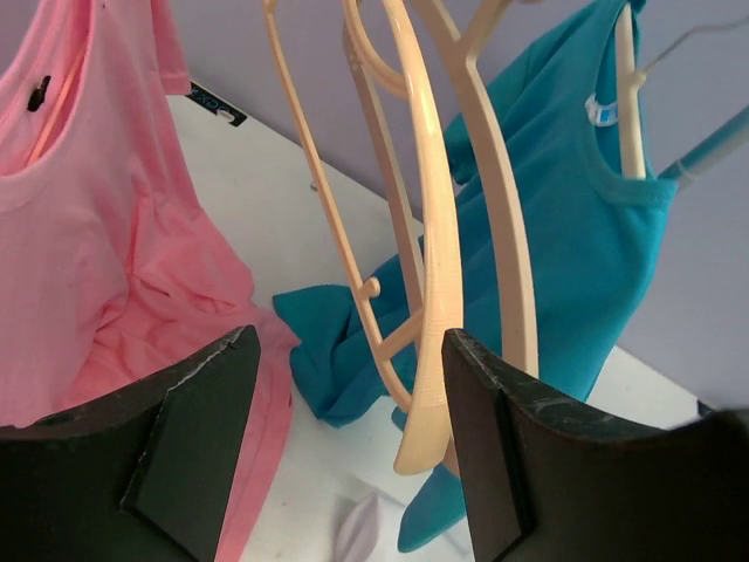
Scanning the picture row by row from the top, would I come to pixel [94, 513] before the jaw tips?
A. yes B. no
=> B.
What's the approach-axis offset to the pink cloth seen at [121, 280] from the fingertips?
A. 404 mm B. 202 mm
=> B.
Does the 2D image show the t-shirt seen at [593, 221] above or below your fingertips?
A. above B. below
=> A.
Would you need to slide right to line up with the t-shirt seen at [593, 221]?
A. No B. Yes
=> B.
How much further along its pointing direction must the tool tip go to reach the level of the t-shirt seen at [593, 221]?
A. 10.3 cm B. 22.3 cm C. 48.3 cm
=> A.
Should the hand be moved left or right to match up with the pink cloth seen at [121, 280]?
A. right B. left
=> B.
